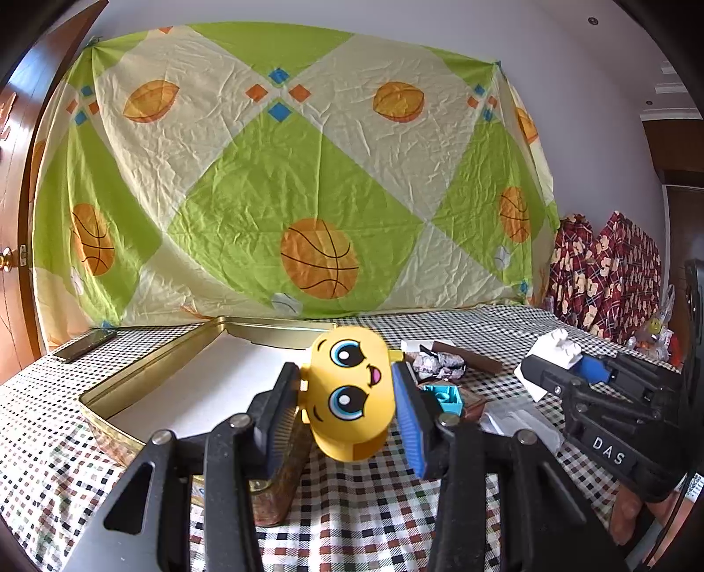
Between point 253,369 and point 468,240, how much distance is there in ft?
1.810

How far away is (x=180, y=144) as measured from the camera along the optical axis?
1.284ft

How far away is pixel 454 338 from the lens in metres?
0.460

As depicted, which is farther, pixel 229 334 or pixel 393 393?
pixel 229 334

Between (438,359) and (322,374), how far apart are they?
209 mm

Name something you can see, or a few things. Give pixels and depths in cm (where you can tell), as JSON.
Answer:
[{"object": "white brick", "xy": [554, 352], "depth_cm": 13.3}, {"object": "open gold tin", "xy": [145, 374], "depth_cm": 23.3}, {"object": "brown bar", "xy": [466, 356]}, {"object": "dark phone", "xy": [83, 345]}]

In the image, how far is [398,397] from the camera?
102mm

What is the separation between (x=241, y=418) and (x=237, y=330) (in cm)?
35.8

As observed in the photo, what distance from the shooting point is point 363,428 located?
10.2 cm

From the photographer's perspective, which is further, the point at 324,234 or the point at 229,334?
the point at 324,234

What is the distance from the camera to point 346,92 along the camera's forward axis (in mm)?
455

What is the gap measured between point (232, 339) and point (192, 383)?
0.422 ft

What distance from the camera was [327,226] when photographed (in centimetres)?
50.8

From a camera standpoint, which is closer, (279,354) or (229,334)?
(279,354)

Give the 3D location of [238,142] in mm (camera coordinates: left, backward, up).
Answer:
(205, -426, 307)

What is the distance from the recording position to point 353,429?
10.2cm

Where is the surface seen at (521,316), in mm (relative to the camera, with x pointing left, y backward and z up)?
(-430, -552, -37)

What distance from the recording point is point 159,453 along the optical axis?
5.7cm
